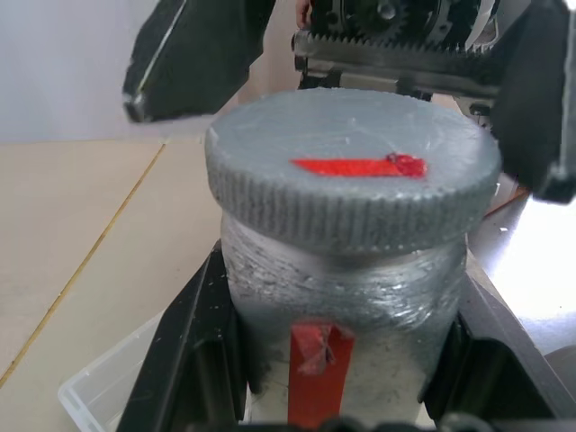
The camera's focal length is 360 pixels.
Input: Need the farther of the spot at (507, 319) and the spot at (55, 312) from the camera.
Output: the spot at (55, 312)
Input: what depth is the spot at (146, 172) at
(Unit: centimetres)
Output: 50.6 centimeters
Input: Which sits in front relative to the camera, the spot at (376, 394) or the spot at (454, 12)?
Output: the spot at (376, 394)
Input: Camera-wise, the spot at (326, 58) or the spot at (239, 338), which is closer?
Output: the spot at (239, 338)
